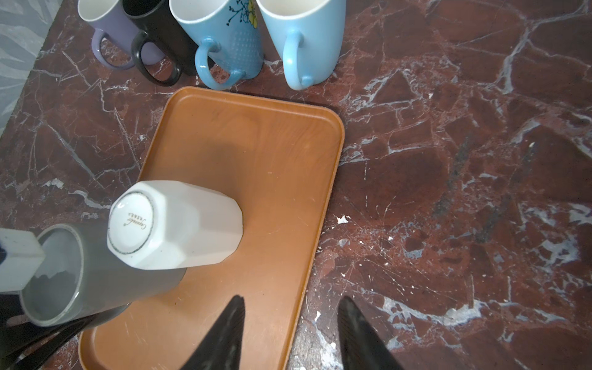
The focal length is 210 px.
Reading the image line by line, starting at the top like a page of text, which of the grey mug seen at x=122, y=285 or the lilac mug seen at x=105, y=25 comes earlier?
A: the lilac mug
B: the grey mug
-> A
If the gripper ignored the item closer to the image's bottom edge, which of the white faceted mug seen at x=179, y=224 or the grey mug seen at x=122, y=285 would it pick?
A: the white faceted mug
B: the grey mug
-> A
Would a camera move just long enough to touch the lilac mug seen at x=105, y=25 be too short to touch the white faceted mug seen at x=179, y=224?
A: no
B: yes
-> A
